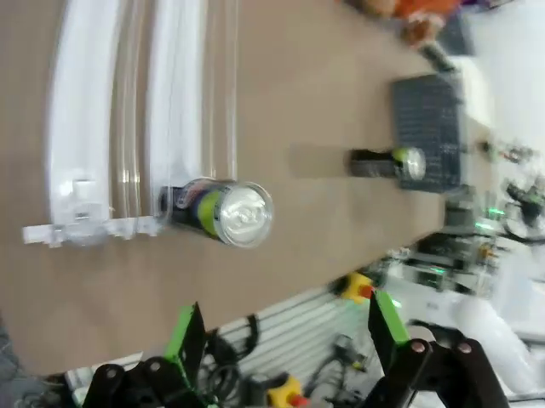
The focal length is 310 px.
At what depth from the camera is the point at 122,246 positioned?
326 mm

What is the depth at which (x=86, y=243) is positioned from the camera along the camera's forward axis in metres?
0.29

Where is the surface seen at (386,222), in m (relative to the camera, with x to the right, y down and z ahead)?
(0.272, 0.032, 0.710)

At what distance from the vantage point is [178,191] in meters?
0.30

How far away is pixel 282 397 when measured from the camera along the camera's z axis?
25.53 inches

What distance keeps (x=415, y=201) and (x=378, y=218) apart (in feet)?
0.73

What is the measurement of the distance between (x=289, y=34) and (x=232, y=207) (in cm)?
38.0

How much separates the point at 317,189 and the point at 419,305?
1.870 feet

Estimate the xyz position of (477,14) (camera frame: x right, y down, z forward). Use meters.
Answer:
(2.636, -2.521, 2.773)

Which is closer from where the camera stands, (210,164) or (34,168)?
(34,168)

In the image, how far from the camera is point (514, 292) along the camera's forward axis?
1.75 metres

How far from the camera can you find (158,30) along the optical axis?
1.061 ft

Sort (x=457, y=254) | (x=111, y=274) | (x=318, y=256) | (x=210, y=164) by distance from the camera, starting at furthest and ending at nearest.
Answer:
(x=457, y=254)
(x=318, y=256)
(x=210, y=164)
(x=111, y=274)

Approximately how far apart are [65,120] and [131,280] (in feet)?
0.65

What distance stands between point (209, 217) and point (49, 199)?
182mm

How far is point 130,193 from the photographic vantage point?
12.88 inches

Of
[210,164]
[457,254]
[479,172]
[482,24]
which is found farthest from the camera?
[482,24]

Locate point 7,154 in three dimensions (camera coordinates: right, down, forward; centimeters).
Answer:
(-27.1, -5.6, 22.8)

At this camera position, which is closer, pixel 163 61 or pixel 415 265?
pixel 163 61

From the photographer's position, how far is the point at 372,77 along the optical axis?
65.0 cm

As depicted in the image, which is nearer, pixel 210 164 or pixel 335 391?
pixel 210 164

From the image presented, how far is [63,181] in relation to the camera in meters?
0.27

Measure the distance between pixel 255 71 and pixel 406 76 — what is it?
0.57m
